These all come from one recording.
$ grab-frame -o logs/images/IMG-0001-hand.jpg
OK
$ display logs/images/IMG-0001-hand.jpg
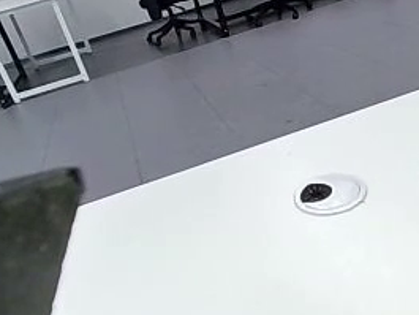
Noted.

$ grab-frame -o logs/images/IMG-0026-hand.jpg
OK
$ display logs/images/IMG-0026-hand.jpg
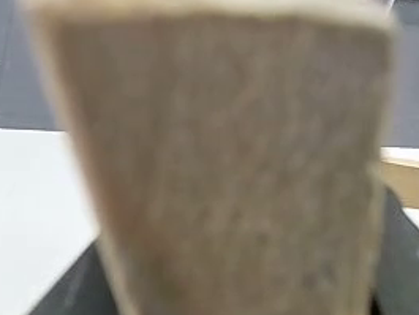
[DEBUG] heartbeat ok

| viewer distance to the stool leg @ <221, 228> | 2.1 inches |
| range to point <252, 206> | 2.1 inches |
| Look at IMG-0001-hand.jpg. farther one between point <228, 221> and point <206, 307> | Point <228, 221> |
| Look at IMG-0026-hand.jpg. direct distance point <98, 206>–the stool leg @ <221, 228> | 0.6 inches |
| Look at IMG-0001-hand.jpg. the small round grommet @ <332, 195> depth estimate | 15.6 inches |
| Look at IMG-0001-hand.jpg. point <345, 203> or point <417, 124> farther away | Point <417, 124> |
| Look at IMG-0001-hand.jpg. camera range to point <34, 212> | 3.2 inches |
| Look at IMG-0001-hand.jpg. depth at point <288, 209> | 15.5 inches |
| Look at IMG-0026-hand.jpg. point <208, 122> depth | 1.9 inches |
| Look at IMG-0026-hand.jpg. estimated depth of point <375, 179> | 2.0 inches |
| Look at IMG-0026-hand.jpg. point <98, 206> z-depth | 2.1 inches |
